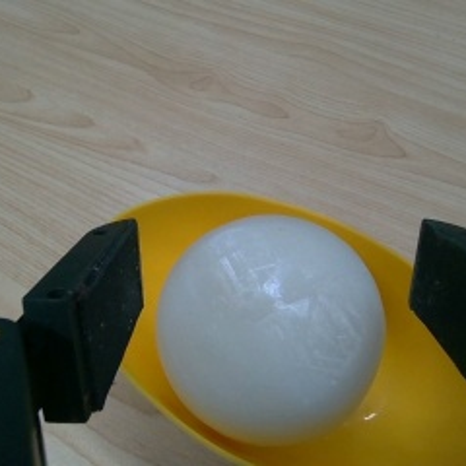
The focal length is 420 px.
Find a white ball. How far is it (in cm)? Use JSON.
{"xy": [272, 319], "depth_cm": 11.2}
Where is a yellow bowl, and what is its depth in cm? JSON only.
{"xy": [422, 422], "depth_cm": 12.3}
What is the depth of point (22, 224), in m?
0.210
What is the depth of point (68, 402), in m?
0.069
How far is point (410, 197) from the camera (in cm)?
20.8
